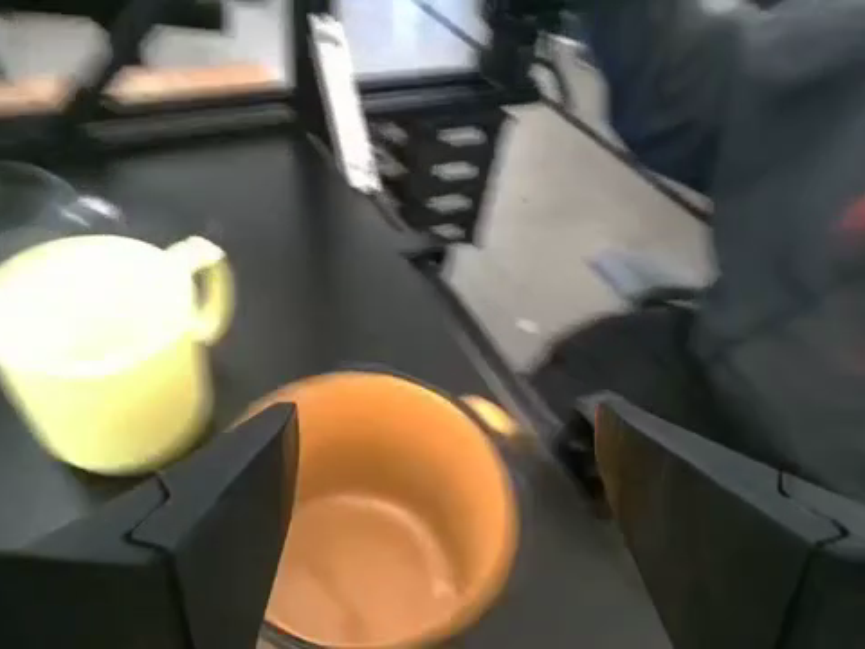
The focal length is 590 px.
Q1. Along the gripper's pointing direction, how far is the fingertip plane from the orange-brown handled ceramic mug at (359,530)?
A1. Roughly 11.4 centimeters ahead of the tips.

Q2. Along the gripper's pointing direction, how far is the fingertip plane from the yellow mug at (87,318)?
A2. Roughly 14.4 centimeters ahead of the tips.

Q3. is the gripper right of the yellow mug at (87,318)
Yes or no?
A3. yes

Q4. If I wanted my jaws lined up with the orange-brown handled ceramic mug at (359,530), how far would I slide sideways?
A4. 2.7 centimeters left or so.

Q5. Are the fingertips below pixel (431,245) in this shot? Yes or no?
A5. Yes.

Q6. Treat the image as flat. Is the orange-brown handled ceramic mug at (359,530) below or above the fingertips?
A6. The orange-brown handled ceramic mug at (359,530) appears below the fingertips in the image.

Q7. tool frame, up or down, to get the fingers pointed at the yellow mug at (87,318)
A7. Shift down.

